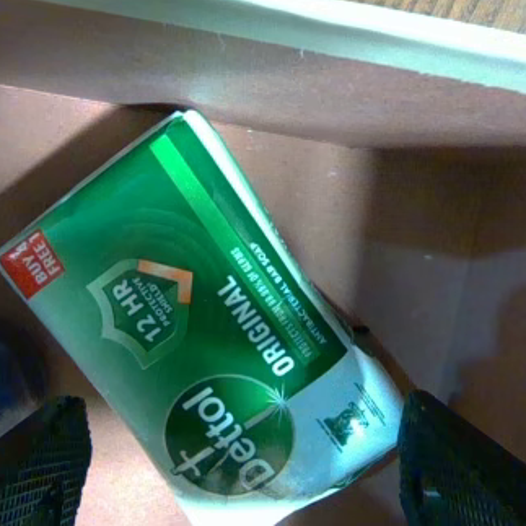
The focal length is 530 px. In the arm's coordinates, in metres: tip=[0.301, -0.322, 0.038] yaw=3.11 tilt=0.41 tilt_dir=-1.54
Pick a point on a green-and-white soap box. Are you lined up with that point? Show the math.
Green-and-white soap box: pixel (178, 323)
Spot straight below the gripper: (227, 393)
Error right in the picture ≈ -0.010 m
Error up in the picture ≈ 0.015 m
Picture right, in the arm's axes = (cos(yaw), sin(yaw)) = (cos(3.11), sin(3.11)) = (-1.000, 0.032)
Picture up, in the arm's axes = (-sin(yaw), cos(yaw)) = (-0.032, -1.000)
Move = error right × picture right + error up × picture up = -0.010 × (-1.000, 0.032) + 0.015 × (-0.032, -1.000) = (0.010, -0.015) m
New position = tip + move = (0.301, -0.322) + (0.010, -0.015) = (0.311, -0.337) m
Distance to move = √(0.010² + (-0.015)²) = 0.018 m
Lined up (within 0.02 m)? 0.018 < 0.02, so yes
